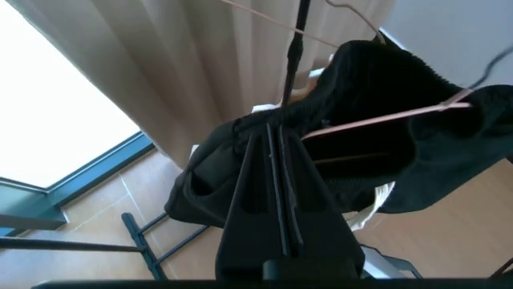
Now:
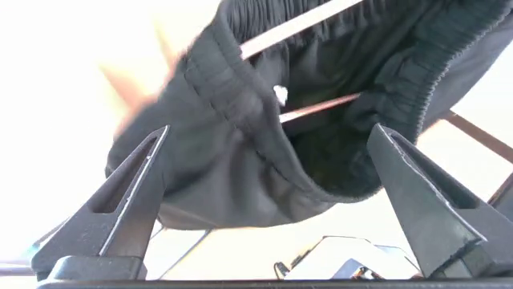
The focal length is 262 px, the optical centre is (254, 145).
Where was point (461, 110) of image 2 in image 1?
hidden
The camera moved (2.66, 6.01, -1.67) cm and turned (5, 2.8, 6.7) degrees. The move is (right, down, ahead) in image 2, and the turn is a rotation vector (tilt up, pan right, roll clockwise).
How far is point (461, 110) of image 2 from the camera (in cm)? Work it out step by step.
Match in image 1: hidden, so can't triangulate
Depth ≈ 133.5 cm
